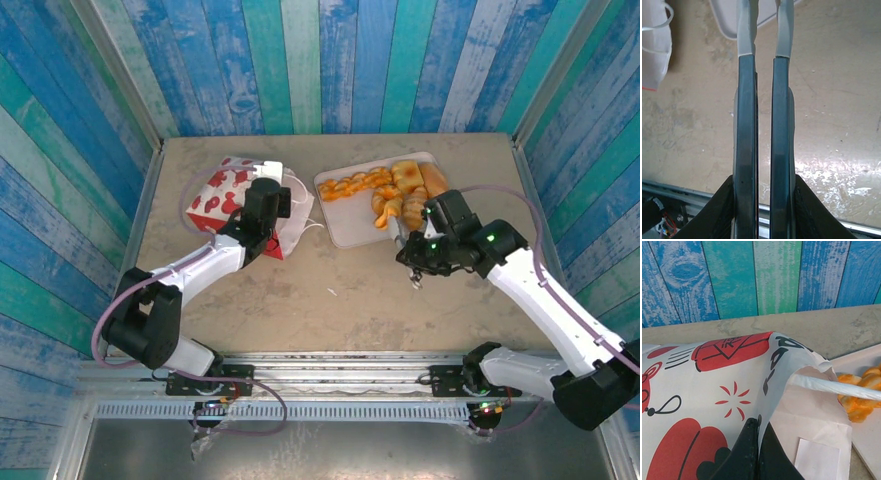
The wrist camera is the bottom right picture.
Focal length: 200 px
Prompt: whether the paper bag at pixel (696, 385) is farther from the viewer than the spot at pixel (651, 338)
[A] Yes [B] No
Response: [B] No

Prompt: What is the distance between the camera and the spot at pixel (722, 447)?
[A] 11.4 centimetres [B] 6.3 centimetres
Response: [A] 11.4 centimetres

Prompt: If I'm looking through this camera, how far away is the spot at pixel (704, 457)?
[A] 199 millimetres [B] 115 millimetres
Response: [B] 115 millimetres

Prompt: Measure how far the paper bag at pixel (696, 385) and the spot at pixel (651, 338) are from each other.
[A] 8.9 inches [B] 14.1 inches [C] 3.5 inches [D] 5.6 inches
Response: [B] 14.1 inches

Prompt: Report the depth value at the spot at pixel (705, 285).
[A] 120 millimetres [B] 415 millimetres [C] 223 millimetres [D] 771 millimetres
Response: [B] 415 millimetres

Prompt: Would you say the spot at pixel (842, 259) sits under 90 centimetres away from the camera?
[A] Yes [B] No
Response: [A] Yes

